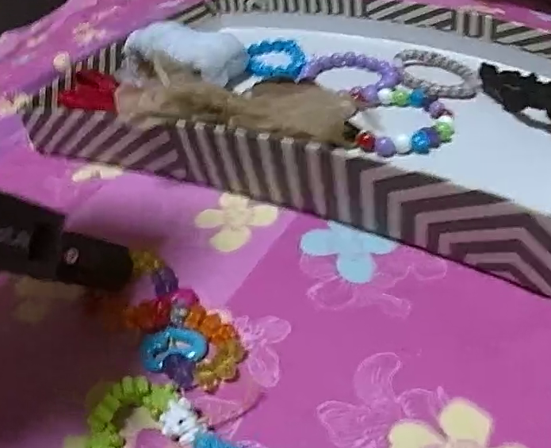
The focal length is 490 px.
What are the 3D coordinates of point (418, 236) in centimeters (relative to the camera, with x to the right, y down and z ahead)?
(5.5, 0.3, 18.5)

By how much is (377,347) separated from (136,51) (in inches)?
10.55

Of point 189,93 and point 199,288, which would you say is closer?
point 199,288

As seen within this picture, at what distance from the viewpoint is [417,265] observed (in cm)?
18.5

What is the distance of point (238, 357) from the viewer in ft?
0.515

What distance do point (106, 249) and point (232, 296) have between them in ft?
0.170

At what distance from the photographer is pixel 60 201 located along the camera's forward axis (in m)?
0.262

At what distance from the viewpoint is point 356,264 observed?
0.189 meters

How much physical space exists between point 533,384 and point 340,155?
0.105m

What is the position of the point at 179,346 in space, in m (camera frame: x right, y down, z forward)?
(-0.034, 0.042, 0.164)

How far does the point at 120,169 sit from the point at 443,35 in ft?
0.833

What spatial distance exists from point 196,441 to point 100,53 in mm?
309

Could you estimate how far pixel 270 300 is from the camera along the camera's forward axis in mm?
180

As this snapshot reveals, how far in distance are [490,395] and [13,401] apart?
174 mm

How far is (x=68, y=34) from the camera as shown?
602 mm

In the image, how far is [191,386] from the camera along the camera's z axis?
0.153 meters

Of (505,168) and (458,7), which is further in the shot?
(458,7)

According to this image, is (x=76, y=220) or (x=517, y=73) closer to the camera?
(x=76, y=220)

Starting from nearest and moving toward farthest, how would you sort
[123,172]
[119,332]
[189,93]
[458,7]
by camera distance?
1. [119,332]
2. [189,93]
3. [123,172]
4. [458,7]

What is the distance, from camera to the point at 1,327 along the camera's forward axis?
19.1cm

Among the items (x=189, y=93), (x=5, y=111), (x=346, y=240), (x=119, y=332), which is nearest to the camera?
(x=119, y=332)

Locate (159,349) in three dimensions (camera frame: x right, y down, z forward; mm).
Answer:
(-41, 44, 165)

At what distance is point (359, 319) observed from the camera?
0.551 ft
